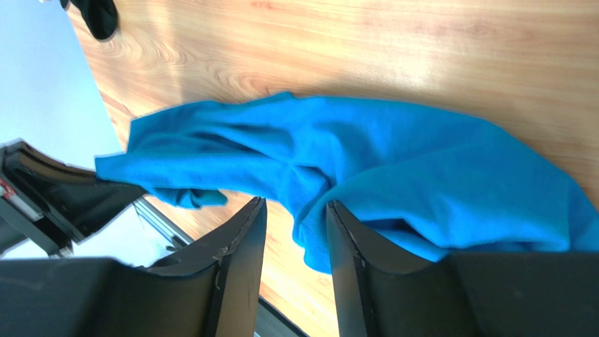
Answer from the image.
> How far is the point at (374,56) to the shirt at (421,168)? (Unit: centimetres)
Around 7.8 centimetres.
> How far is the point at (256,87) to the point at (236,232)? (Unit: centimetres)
Around 20.6 centimetres.
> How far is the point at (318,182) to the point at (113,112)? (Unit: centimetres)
Around 52.7 centimetres.
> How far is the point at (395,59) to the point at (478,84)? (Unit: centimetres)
Around 4.9 centimetres.
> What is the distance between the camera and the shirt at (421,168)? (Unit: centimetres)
I'd estimate 16.9 centimetres.
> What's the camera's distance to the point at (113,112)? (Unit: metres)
The depth is 0.587 metres.
